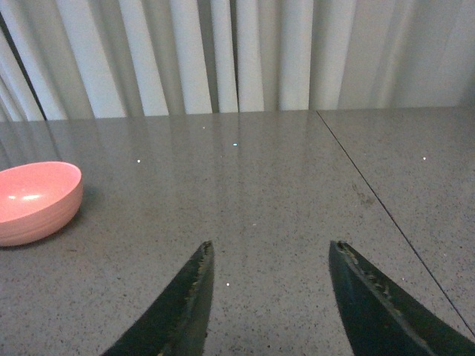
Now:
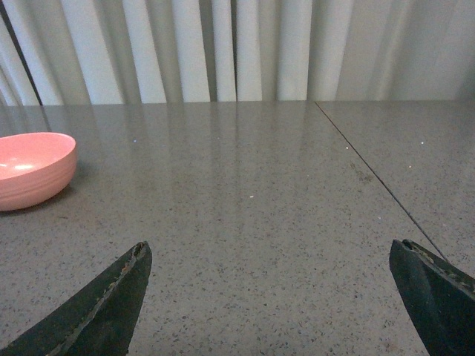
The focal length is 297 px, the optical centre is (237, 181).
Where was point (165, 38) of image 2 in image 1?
[166, 51]
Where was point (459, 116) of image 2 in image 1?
[462, 125]
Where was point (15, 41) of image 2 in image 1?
[17, 58]
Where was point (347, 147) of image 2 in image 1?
[349, 165]
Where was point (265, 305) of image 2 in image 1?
[268, 347]
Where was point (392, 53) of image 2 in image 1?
[395, 60]
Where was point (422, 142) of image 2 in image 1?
[424, 158]
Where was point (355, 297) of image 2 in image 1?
hidden
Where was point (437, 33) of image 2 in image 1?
[440, 40]
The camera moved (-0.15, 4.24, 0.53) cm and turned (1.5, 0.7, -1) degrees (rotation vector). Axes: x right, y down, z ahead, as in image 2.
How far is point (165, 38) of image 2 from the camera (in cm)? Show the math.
In image 1: (166, 51)
Lens distortion: small
Without the rotation = (166, 51) rotated by (-1.5, -0.7, 1) degrees = (165, 59)
Shift in y = 59 - 38 = 21 px
Pixels from centre = 59 - 181 = -122 px
Depth = (focal length * move down - pixels from centre * move ahead) / shift = (297 * 4.24 - (-122) * 0.53) / 21 = (1259.28 - (-64.66)) / 21 = 1323.94 / 21 = 63.0 cm
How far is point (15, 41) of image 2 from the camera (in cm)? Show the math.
In image 1: (17, 58)
Lens distortion: small
Without the rotation = (17, 58) rotated by (-1.5, -0.7, 1) degrees = (16, 62)
Shift in y = 62 - 41 = 21 px
Pixels from centre = 62 - 181 = -119 px
Depth = (focal length * move down - pixels from centre * move ahead) / shift = (297 * 4.24 - (-119) * 0.53) / 21 = (1259.28 - (-63.07)) / 21 = 1322.35 / 21 = 63.0 cm
